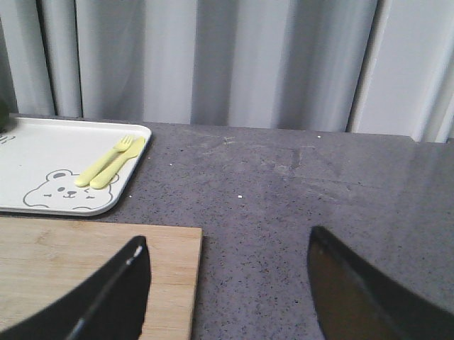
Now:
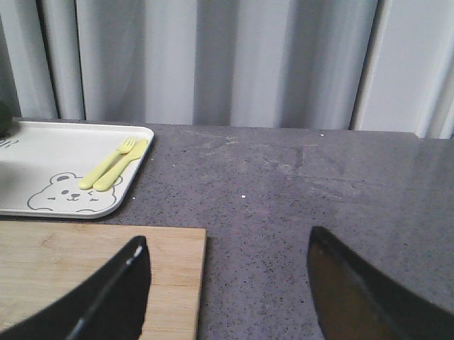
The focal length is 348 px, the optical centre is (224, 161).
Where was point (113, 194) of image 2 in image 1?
[110, 192]
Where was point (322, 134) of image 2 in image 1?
[319, 136]
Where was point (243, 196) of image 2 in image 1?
[240, 196]
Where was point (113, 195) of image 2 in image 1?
[110, 193]
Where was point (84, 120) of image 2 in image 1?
[82, 118]
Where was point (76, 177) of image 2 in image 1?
[72, 174]
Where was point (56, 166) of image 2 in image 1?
[53, 163]
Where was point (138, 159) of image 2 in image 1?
[135, 157]
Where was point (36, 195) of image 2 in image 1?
[32, 191]
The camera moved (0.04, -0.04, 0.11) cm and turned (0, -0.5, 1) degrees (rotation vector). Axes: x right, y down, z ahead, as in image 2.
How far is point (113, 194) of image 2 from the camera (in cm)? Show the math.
Match in image 1: (110, 192)
Lens distortion: small
With the camera's turn undone = (110, 192) rotated by (0, 0.5, -1) degrees = (114, 194)
Parallax in x = 114 - 113 = 1 px, too small to triangulate
Depth by eye ≈ 48.7 cm
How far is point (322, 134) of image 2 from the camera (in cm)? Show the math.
Match in image 1: (319, 136)
Lens distortion: small
With the camera's turn undone = (319, 136) rotated by (0, 0.5, -1) degrees = (322, 134)
Parallax in x = 322 - 322 = 0 px, too small to triangulate
Depth by eye ≈ 69.4 cm
